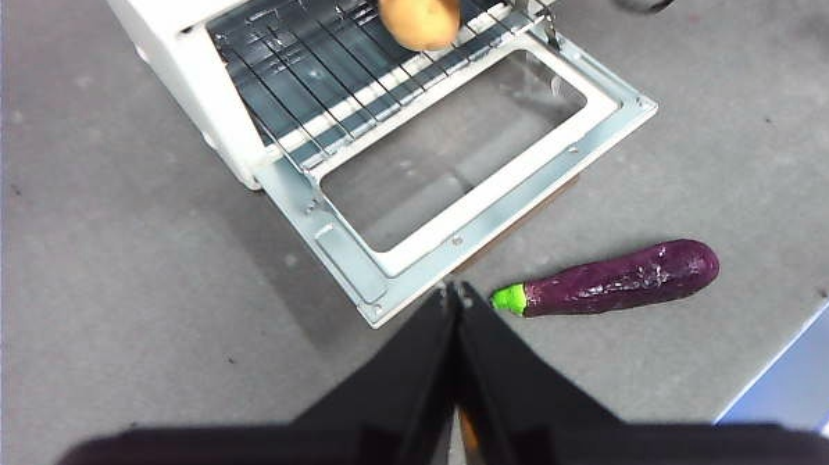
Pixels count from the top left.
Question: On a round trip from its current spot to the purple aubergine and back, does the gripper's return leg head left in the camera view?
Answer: yes

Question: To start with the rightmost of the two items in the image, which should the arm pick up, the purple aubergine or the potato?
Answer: the purple aubergine

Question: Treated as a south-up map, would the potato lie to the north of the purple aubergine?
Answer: no

